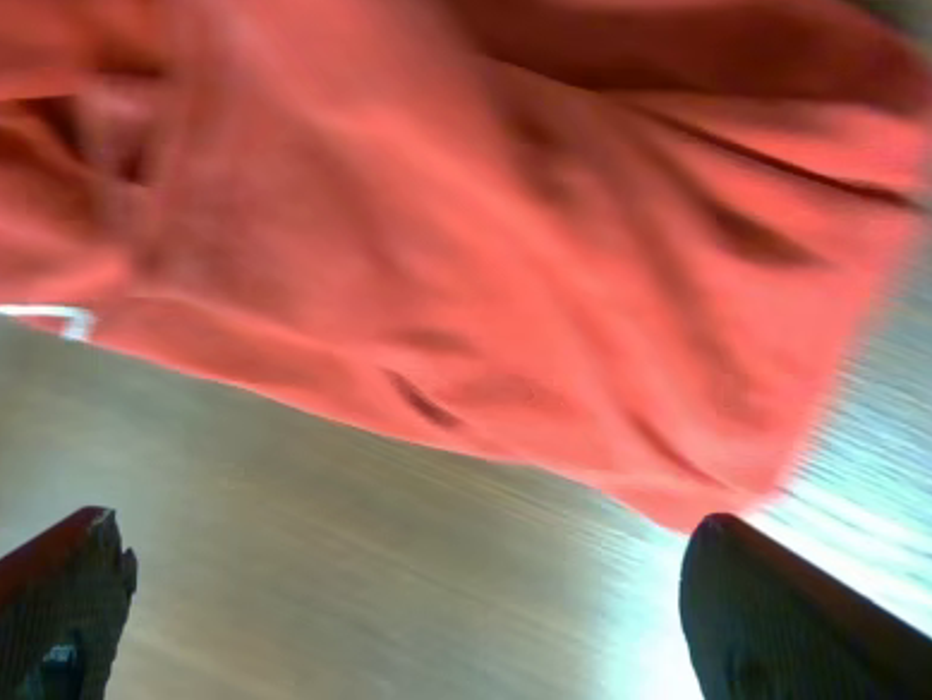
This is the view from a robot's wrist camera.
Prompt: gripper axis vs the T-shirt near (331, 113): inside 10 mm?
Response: no

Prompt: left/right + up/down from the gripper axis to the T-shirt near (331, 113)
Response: left 19 mm / up 24 mm

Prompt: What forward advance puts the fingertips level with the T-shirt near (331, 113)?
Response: 126 mm

